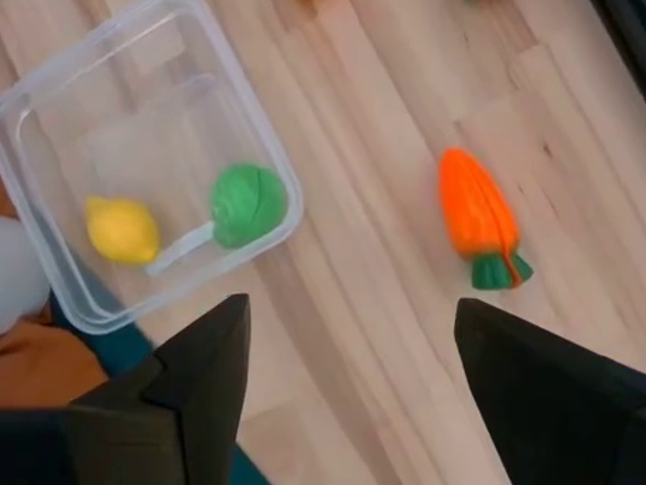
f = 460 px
<question>Hey, is the carrot located at (482, 226) within 300 mm of your fingertips right now?</question>
<answer>Yes.</answer>
<question>Find: distance between gripper tips and the yellow lemon-shaped fruit located at (125, 235). Answer in a sentence.</question>
<answer>The gap is 239 mm.</answer>
<question>how much sideways and how much vertical for the gripper to target the container located at (133, 116)
Answer in a sentence.</question>
<answer>Adjust 142 mm to the left and 20 mm up.</answer>
